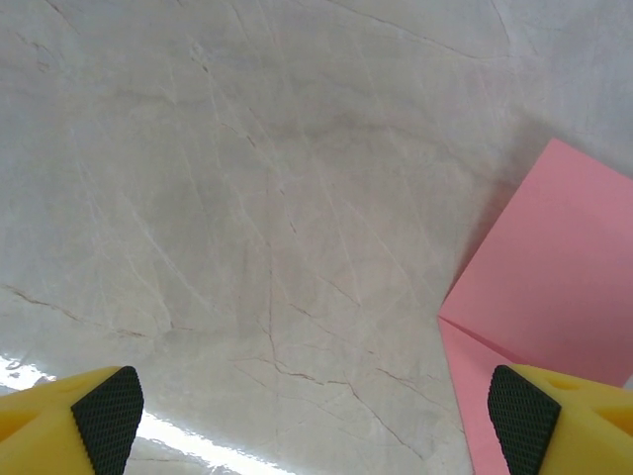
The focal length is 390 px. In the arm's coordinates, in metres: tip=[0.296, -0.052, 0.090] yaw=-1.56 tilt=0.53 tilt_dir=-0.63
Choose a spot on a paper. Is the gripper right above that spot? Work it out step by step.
Paper: pixel (554, 287)
Going straight down, the gripper lands at: (255, 317)
Error right in the image: about 0.158 m
Error up in the image: about 0.003 m
Image right, in the arm's axes = (cos(yaw), sin(yaw)) = (cos(-1.56), sin(-1.56)) = (0.011, -1.000)
Image up, in the arm's axes = (-sin(yaw), cos(yaw)) = (1.000, 0.011)
Move = error right * image right + error up * image up = 0.158 * (0.011, -1.000) + 0.003 * (1.000, 0.011) = (0.005, -0.158) m
Goal = tip + move = (0.296, -0.052) + (0.005, -0.158) = (0.301, -0.210) m
Length of the move = sqrt(0.005^2 + (-0.158)^2) = 0.158 m
Lined up (within 0.02 m)? 0.158 >= 0.02, so no
